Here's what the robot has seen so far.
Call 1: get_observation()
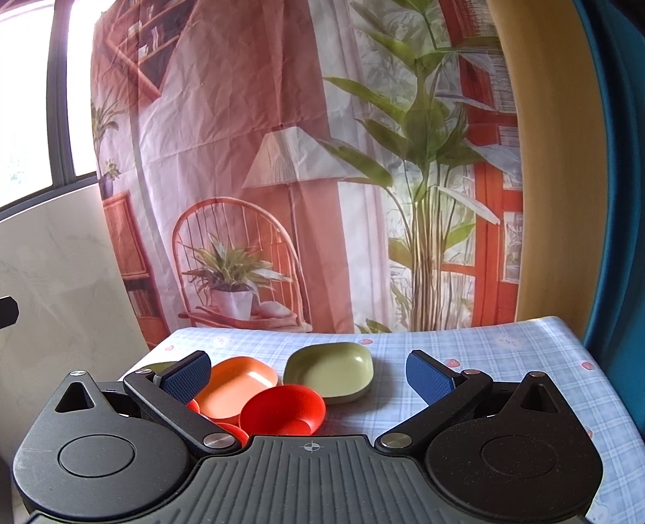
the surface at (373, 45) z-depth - 18.0 in.
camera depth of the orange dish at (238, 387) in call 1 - 19.9 in.
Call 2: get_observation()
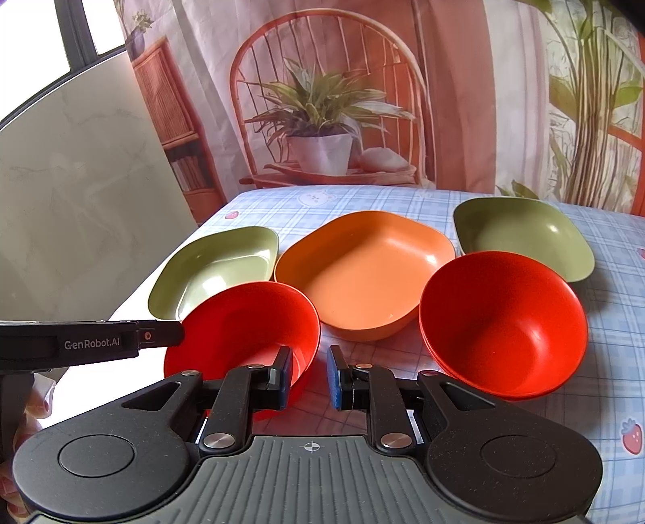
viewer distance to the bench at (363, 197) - 16.5 in.
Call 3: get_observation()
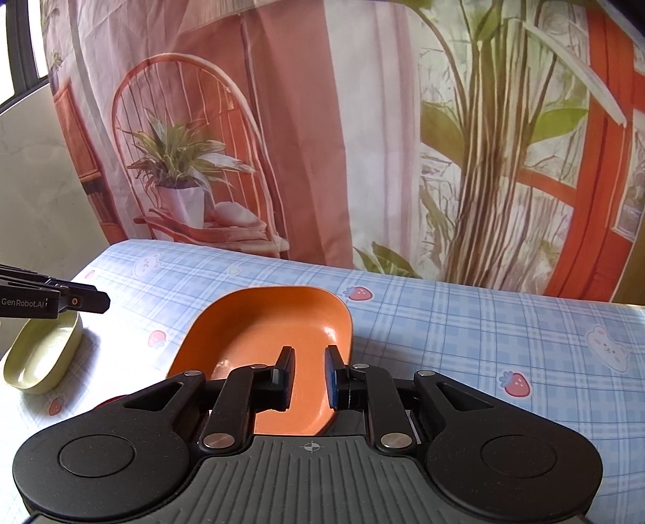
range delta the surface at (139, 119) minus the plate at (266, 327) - 6.3 in.
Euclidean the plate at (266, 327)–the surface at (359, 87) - 10.8 in.
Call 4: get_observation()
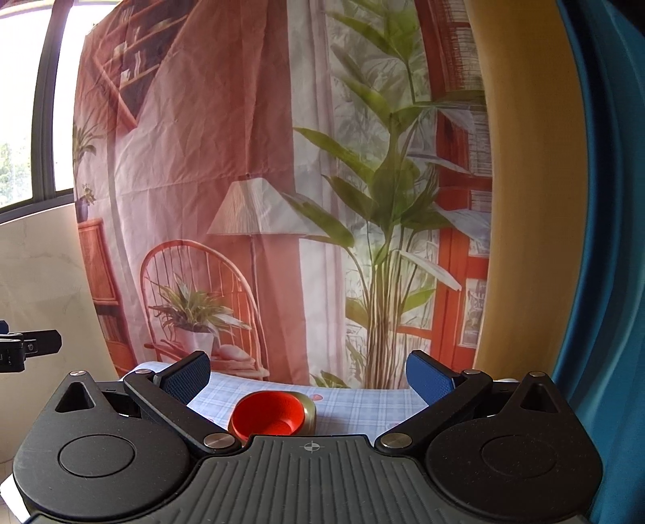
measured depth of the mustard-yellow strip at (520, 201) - 18.6 in.
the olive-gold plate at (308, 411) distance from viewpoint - 19.1 in.
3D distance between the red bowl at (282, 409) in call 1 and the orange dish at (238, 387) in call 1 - 4.9 in.
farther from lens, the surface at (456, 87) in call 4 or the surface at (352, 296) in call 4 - The surface at (352, 296) in call 4.
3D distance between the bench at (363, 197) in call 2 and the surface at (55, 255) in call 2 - 39.8 in.
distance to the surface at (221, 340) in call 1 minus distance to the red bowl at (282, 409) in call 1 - 10.4 in.
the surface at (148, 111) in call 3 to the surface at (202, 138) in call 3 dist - 5.6 in.
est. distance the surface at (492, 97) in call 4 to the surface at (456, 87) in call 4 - 2.9 in.
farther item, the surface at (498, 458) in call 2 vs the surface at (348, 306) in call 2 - The surface at (348, 306) in call 2.
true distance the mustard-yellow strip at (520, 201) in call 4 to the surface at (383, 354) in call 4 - 17.5 in.
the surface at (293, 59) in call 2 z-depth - 17.3 in.
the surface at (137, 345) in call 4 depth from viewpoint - 36.1 in.
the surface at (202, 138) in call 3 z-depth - 16.3 in.
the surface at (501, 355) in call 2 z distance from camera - 7.2 in.
